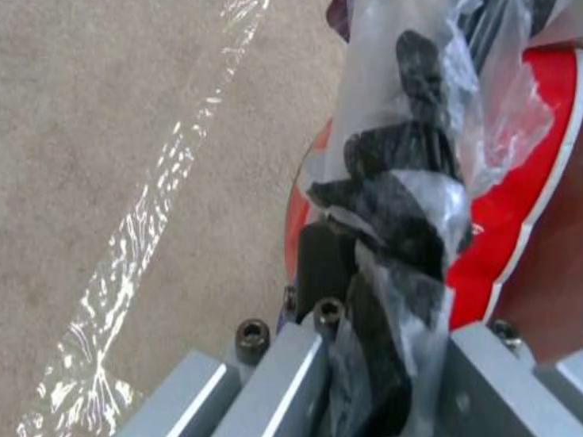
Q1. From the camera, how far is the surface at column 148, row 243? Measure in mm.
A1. 406 millimeters or so.

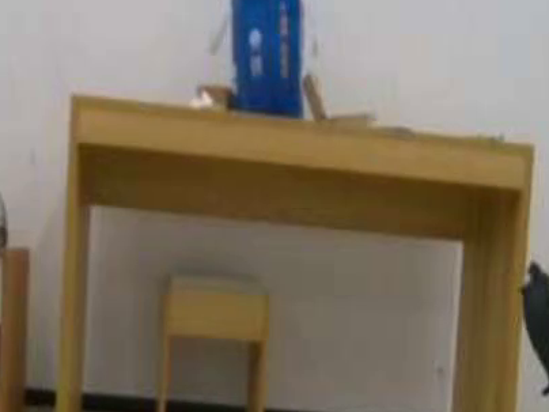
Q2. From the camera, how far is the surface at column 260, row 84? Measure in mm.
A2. 1992 millimeters or so.

